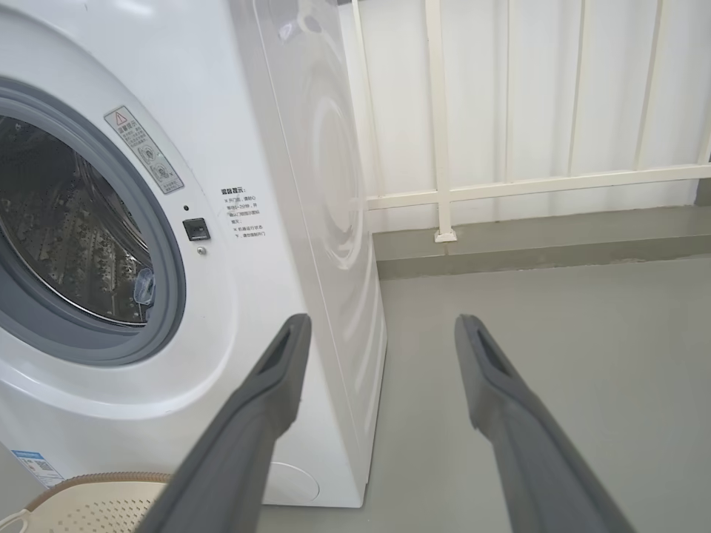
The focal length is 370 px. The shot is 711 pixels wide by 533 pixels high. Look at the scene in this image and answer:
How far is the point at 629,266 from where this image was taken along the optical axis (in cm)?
94.6

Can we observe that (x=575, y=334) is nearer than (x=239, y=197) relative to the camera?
No

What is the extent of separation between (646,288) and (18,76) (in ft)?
3.787

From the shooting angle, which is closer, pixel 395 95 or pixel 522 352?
pixel 522 352

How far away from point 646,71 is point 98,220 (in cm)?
126.0

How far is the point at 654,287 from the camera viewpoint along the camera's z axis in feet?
2.769

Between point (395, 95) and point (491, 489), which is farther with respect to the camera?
point (395, 95)

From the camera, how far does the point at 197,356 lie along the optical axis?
0.425 m

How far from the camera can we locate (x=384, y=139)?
1010 millimetres

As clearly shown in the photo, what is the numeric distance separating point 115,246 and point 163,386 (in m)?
0.266

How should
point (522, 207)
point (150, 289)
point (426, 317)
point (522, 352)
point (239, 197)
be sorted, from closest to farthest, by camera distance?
point (239, 197) → point (150, 289) → point (522, 352) → point (426, 317) → point (522, 207)

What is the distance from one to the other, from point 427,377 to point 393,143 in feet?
2.092

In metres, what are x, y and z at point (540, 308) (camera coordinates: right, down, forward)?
(0.448, 0.101, 0.860)

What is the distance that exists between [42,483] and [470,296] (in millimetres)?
943

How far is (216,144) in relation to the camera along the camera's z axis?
28.8cm

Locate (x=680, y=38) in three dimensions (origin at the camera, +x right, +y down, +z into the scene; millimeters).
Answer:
(806, -569, 825)

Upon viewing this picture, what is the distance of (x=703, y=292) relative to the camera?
2.587 feet

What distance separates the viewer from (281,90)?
31.5 cm

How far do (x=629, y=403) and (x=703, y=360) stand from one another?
0.651 ft

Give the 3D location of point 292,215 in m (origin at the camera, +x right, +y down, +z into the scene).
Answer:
(-0.056, -0.046, 0.329)

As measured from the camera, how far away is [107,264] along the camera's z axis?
58.2 centimetres

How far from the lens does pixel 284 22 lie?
0.321 m

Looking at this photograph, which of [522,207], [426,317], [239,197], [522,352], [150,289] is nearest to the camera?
[239,197]
